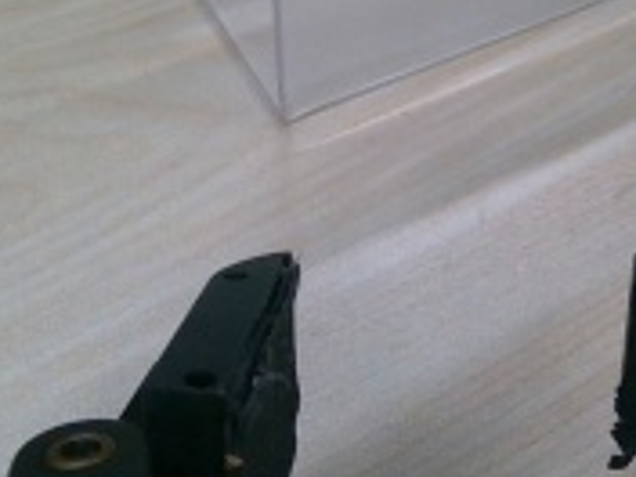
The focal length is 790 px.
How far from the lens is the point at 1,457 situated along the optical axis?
13.2 cm

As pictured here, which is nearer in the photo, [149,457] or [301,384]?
[149,457]

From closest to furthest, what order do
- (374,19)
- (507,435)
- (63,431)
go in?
(63,431)
(507,435)
(374,19)

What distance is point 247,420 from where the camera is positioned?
0.075 meters

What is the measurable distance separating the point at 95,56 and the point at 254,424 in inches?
4.92

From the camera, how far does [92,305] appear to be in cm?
14.7

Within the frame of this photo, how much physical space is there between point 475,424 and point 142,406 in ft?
0.248

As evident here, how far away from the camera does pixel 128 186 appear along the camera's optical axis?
16.1cm

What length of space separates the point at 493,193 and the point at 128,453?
0.108 meters

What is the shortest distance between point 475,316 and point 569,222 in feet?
0.099

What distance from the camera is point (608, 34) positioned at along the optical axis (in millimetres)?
184

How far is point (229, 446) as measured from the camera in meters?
0.073

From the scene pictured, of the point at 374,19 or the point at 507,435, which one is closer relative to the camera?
the point at 507,435

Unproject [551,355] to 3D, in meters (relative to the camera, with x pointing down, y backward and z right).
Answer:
(0.022, -0.140, 0.043)

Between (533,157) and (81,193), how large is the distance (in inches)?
3.64

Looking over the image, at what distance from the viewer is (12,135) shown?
0.168 meters

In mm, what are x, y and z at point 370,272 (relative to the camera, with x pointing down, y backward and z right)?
(7, -150, 10)

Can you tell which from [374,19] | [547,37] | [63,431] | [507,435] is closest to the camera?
[63,431]

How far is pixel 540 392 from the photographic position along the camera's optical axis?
137mm

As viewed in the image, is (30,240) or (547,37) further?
(547,37)

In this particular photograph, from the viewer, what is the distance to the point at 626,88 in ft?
0.574

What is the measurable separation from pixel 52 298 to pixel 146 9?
75 mm

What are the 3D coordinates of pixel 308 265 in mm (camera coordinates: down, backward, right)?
(5, -151, -1)
